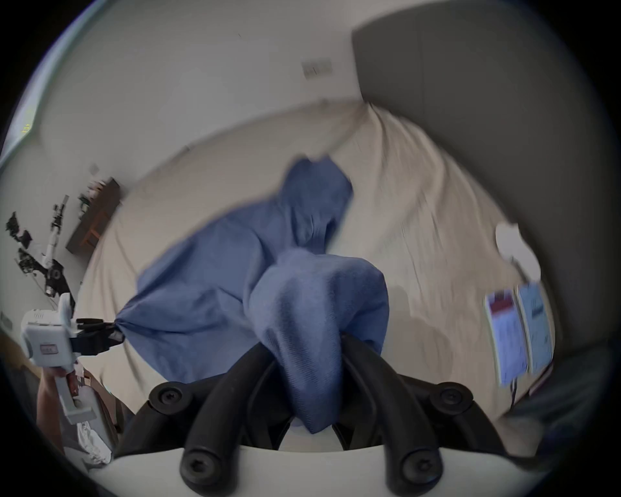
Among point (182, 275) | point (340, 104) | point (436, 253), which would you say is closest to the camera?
point (436, 253)

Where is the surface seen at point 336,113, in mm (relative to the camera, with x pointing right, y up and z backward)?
(118, 621, -690)

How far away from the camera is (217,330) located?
240 mm

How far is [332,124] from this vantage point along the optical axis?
23.68 inches

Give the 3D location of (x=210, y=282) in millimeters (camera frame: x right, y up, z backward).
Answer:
(-172, -59, -284)

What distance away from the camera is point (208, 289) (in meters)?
0.28

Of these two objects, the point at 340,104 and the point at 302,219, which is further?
the point at 340,104

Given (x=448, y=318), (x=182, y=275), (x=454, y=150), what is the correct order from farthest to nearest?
(x=454, y=150) > (x=182, y=275) > (x=448, y=318)

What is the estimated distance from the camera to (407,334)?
0.20 m

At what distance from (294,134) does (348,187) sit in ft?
1.40

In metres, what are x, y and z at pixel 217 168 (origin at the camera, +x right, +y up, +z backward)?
(-0.355, 0.309, -0.603)

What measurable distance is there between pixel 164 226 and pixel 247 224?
365mm

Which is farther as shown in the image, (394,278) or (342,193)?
(342,193)

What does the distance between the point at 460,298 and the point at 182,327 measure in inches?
17.35

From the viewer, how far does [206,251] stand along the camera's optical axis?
338 millimetres

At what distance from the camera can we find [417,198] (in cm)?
30.7

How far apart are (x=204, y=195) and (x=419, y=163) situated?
24.29 inches

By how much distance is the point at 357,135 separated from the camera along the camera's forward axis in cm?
50.6

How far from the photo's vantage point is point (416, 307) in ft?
0.69

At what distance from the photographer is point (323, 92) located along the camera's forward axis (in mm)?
909

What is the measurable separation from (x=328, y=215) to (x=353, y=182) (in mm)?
117

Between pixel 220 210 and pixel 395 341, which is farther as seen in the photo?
pixel 220 210

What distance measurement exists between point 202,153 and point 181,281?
82.1 cm
